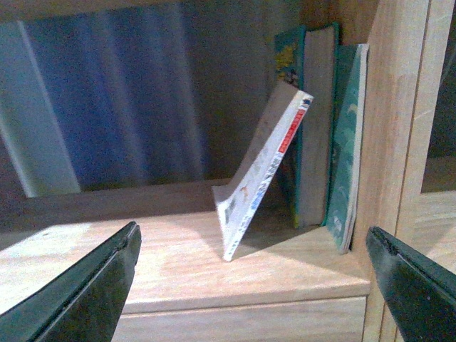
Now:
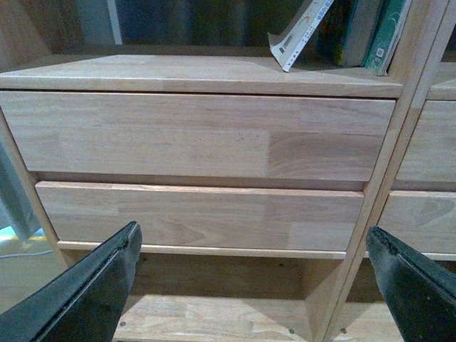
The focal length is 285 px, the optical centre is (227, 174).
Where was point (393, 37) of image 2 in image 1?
[348, 216]
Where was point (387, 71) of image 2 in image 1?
[350, 249]
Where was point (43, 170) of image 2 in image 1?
out of view
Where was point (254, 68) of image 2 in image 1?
[194, 250]
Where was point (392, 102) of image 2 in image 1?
[361, 300]
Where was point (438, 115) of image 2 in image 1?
hidden
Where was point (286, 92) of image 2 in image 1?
[225, 305]
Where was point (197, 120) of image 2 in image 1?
out of view
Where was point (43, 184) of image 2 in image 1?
out of view
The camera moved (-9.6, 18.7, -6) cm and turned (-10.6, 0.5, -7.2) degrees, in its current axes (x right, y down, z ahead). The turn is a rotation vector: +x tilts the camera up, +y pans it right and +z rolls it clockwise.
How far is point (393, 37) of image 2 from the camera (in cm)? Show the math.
Match in image 1: (348, 216)
Lens distortion: small
Corrected for the turn = (348, 216) rotated by (10.6, -0.5, 7.2) degrees = (341, 177)
Shift in y = 177 - 37 = 140 px
Pixels from centre = 177 - 174 = 3 px
Depth = (focal length · move down - pixels from centre · move ahead) / shift = (285 · 18.7 - 3 · (-6)) / 140 = (5329.5 - (-18)) / 140 = 5347.5 / 140 = 38.2 cm
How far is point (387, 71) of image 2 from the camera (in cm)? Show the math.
Match in image 1: (350, 249)
Lens distortion: small
Corrected for the turn = (350, 249) rotated by (10.6, -0.5, 7.2) degrees = (336, 209)
Shift in y = 209 - 71 = 138 px
Pixels from centre = 209 - 174 = 35 px
Depth = (focal length · move down - pixels from centre · move ahead) / shift = (285 · 18.7 - 35 · (-6)) / 138 = (5329.5 - (-210)) / 138 = 5539.5 / 138 = 40.1 cm
